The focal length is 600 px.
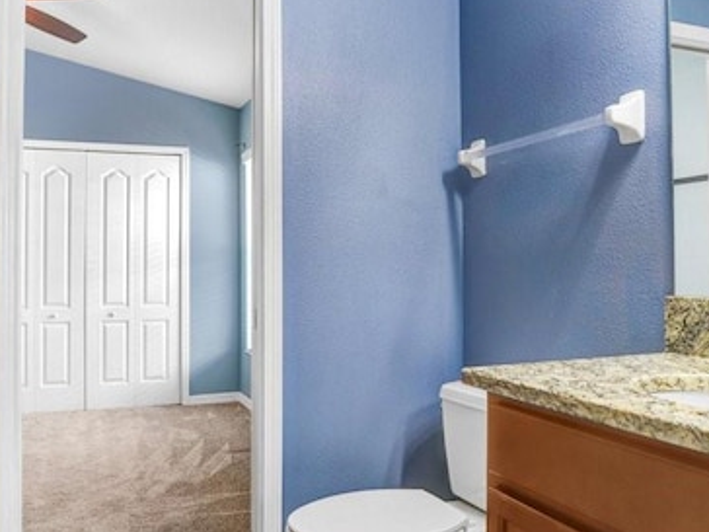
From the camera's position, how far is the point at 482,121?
2099mm

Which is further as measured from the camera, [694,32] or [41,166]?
[41,166]

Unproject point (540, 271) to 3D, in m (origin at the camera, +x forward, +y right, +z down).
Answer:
(1.85, 0.55, 0.02)

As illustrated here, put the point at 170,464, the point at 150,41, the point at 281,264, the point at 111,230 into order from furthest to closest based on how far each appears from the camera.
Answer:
the point at 111,230
the point at 150,41
the point at 170,464
the point at 281,264

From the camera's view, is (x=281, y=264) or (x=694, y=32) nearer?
(x=694, y=32)

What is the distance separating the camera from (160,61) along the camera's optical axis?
419cm

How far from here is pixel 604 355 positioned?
1650mm

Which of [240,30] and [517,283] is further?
[240,30]

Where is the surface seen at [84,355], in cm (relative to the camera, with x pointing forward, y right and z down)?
(449, -211, 70)

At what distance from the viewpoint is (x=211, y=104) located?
4957mm

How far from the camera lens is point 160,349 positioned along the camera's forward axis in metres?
4.72

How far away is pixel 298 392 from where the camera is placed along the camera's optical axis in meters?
1.94

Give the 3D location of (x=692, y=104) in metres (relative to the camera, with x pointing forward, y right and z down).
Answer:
(1.44, 0.76, -0.37)

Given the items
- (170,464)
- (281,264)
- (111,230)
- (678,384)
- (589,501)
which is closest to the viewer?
(589,501)

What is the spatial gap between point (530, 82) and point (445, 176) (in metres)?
0.43

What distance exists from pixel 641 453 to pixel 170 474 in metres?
2.75

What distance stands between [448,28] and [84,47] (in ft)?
10.2

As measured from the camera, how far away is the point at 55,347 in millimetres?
4406

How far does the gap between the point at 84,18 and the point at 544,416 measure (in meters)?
3.72

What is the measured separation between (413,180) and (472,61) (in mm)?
466

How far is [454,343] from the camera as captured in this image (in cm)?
218

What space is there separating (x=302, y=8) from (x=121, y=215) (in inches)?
125

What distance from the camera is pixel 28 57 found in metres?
4.39
